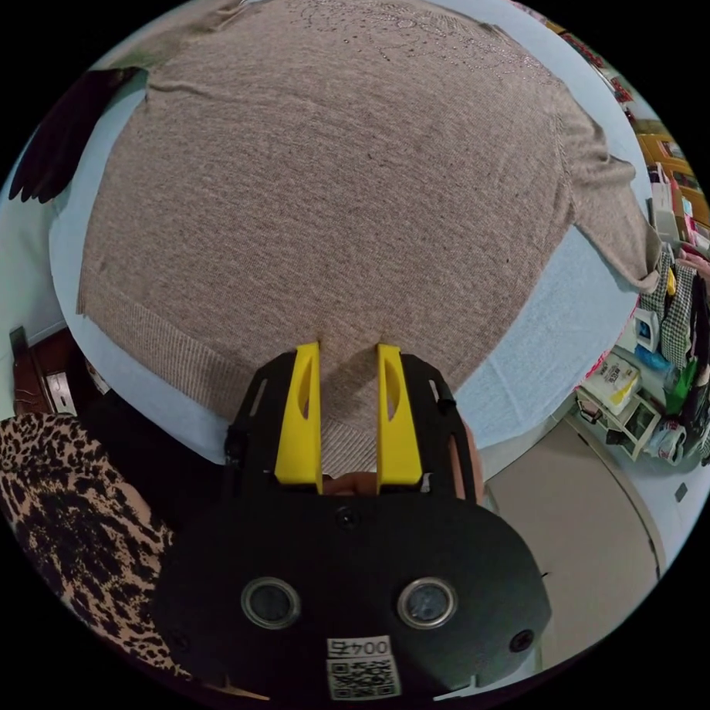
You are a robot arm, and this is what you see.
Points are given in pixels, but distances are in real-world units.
The distance of point [192, 385] from point [355, 251] is about 8 inches.
Looking at point [355, 251] and point [192, 385], what sits nearer the lens is point [355, 251].
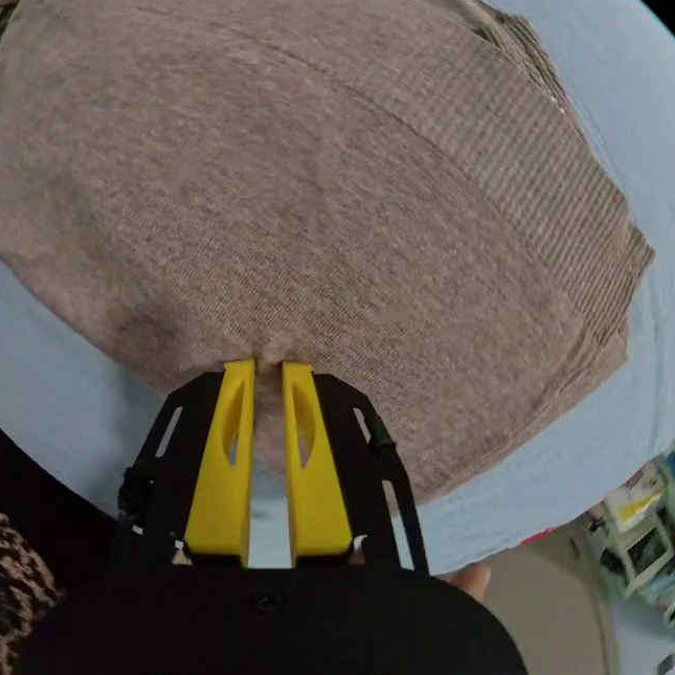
Looking at point [327, 501] and point [199, 588], what sits nearer the lens is point [199, 588].
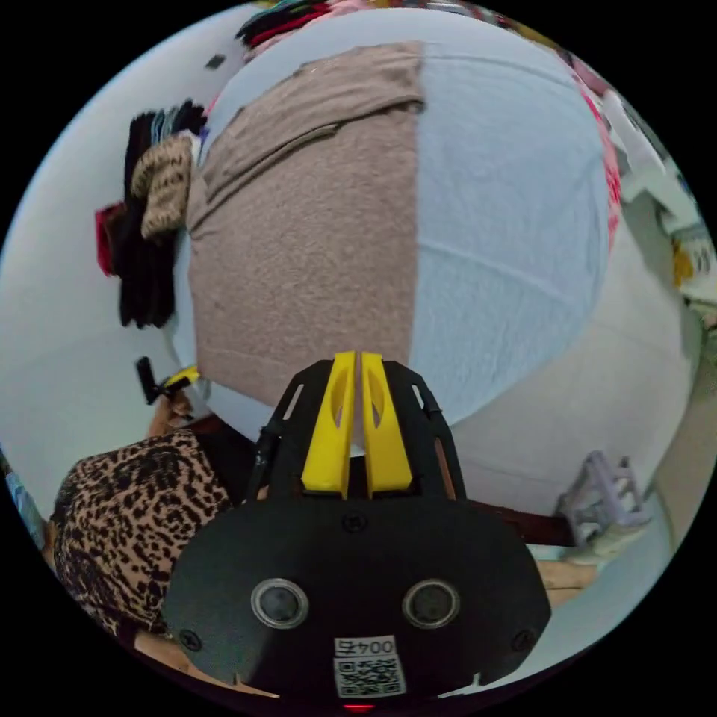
Looking at point [444, 294] and point [269, 290], what sits nearer the lens is point [444, 294].
